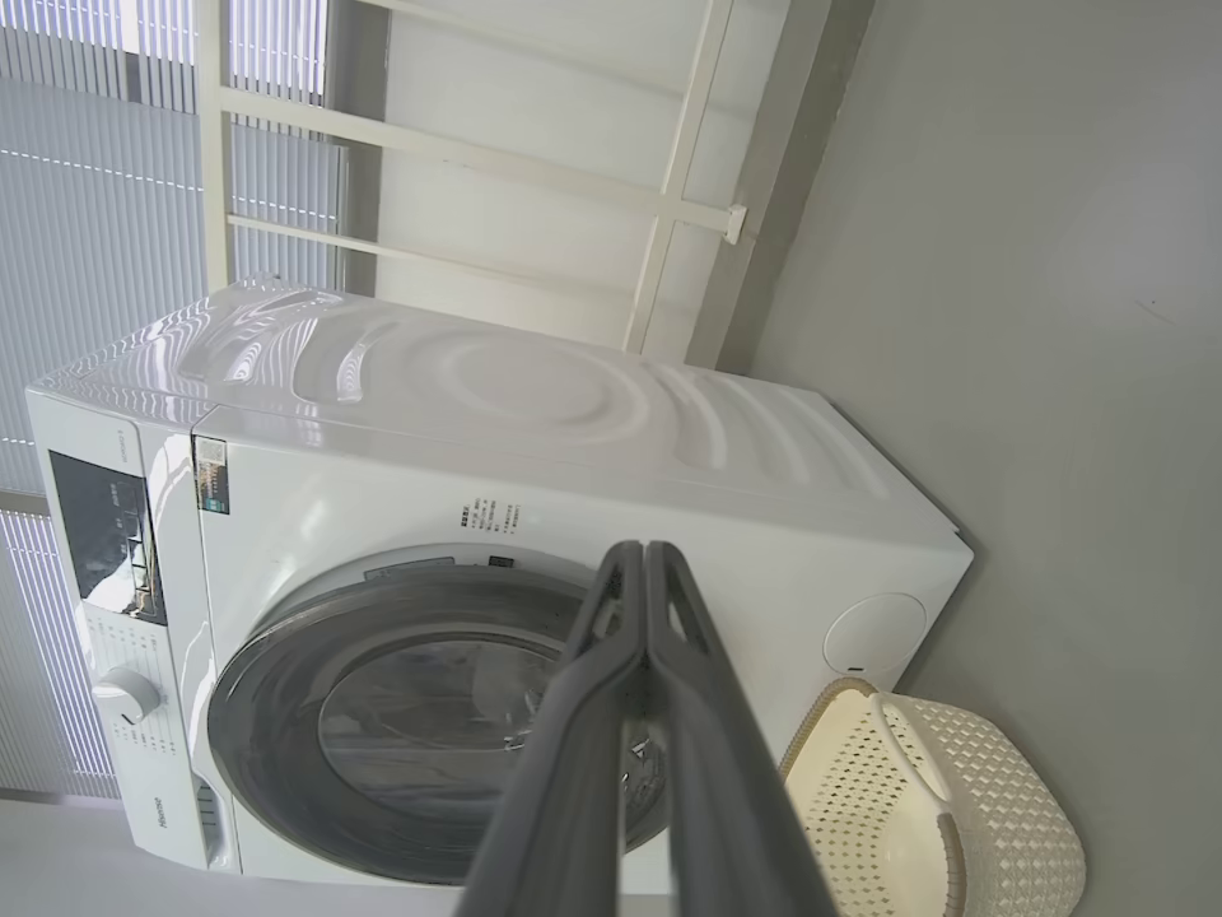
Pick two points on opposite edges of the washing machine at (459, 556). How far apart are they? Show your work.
Actual span: about 80.0 cm
Opposite edges: (85, 648), (880, 453)
Apparent span = sqrt((880 - 85)^2 + (648 - 453)^2) = 819 px
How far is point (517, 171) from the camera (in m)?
1.09
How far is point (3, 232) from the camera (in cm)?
114.3
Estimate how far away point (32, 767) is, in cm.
177.9
